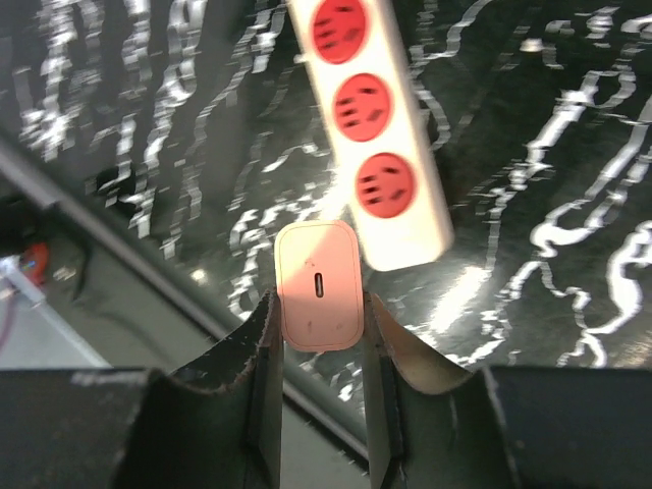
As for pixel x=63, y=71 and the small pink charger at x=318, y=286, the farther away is pixel x=63, y=71.
